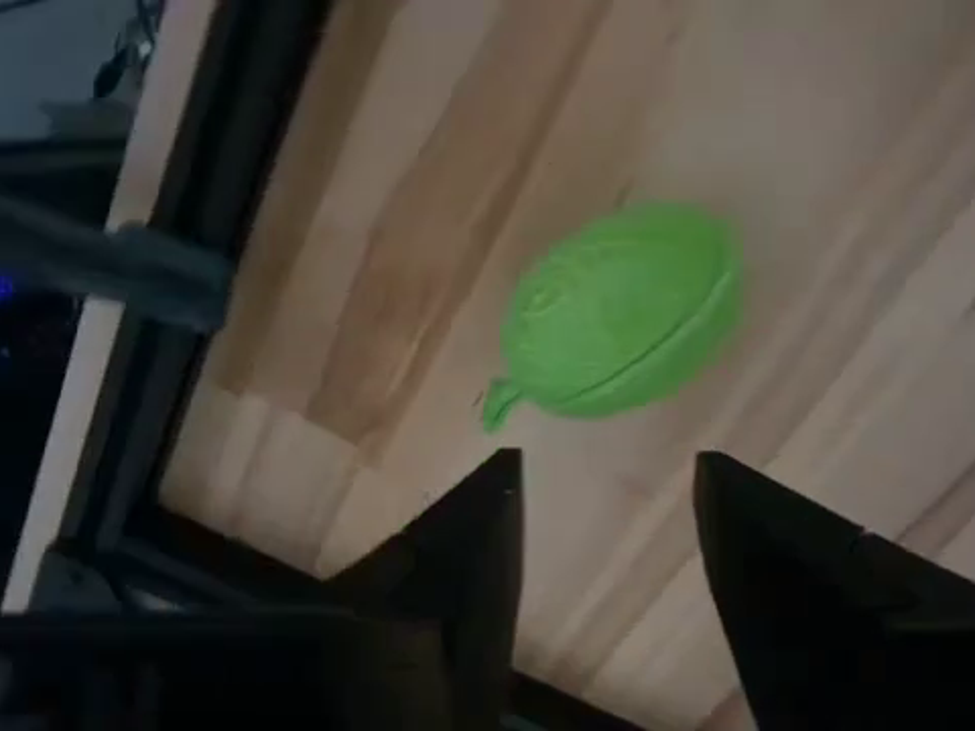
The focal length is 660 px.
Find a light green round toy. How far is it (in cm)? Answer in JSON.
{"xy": [626, 303], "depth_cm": 16.2}
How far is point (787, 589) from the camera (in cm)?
7.4
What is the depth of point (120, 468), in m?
0.221
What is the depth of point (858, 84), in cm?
17.7
